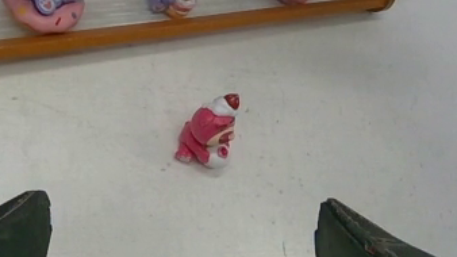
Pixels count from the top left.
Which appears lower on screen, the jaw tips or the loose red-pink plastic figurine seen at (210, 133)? the jaw tips
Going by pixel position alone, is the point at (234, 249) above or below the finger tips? below
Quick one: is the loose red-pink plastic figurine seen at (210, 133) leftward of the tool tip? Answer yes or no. no
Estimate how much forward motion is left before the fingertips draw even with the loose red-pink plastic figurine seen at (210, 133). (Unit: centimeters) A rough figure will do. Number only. 18
